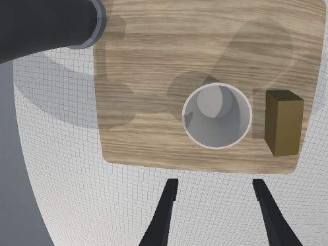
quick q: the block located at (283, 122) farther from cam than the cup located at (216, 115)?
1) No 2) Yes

1

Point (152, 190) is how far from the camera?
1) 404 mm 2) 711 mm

1

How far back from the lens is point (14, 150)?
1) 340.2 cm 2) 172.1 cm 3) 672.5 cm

2

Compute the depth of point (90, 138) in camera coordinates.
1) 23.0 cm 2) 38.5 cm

2

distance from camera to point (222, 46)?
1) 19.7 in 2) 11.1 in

2

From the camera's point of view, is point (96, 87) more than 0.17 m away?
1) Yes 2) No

1

